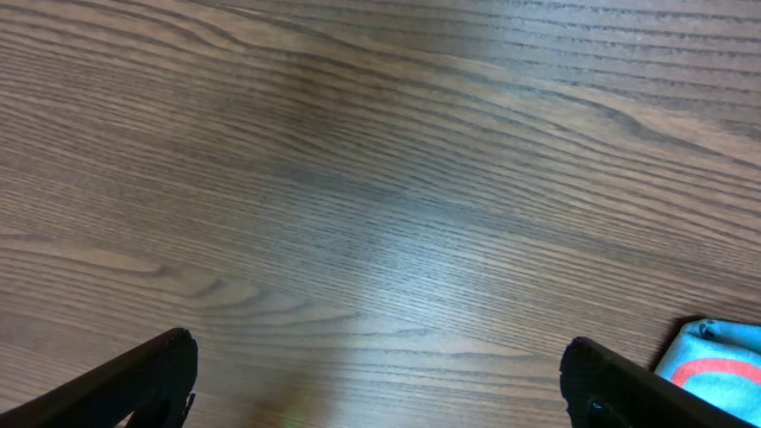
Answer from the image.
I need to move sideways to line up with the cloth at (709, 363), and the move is 19.7 cm right.
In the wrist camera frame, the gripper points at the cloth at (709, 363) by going down.
